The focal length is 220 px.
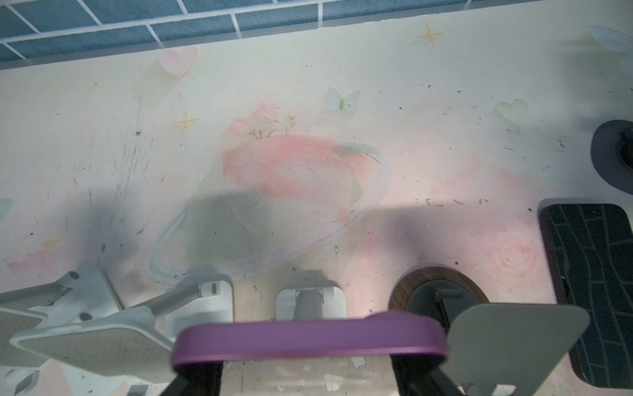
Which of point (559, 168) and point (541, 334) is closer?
point (541, 334)

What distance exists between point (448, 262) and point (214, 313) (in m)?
0.234

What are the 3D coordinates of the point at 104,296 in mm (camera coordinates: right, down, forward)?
(-210, 80, 226)

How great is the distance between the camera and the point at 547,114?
25.1 cm

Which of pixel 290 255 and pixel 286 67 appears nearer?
pixel 290 255

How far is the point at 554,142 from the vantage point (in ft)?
0.795

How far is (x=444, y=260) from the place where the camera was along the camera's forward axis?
0.218m

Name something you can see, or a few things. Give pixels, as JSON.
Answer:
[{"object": "phone", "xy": [310, 337]}]

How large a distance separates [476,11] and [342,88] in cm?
20.8

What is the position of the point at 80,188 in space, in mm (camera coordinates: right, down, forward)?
(-270, -27, 261)

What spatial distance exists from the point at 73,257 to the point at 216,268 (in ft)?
0.532

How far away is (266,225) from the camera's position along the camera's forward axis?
0.236m

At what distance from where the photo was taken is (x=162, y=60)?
0.984 feet

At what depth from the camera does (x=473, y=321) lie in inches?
4.69

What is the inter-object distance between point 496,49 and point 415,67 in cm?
10.2

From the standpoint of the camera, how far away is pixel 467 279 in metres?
0.209

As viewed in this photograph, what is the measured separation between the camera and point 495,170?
0.780 feet

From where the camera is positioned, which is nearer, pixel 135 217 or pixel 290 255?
pixel 290 255
